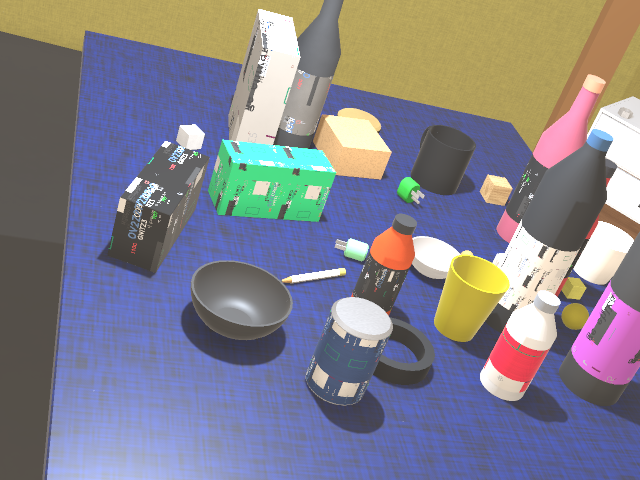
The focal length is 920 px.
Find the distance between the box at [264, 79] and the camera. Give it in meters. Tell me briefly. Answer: The box at [264, 79] lies at roughly 1.40 meters from the camera.
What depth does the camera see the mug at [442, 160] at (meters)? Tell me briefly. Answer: The mug at [442, 160] sits 1.58 meters from the camera.
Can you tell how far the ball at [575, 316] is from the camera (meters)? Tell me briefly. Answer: The depth of the ball at [575, 316] is 1.35 meters.
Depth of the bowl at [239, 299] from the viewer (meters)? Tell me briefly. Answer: From where the picture was taken, the bowl at [239, 299] is about 1.17 meters away.
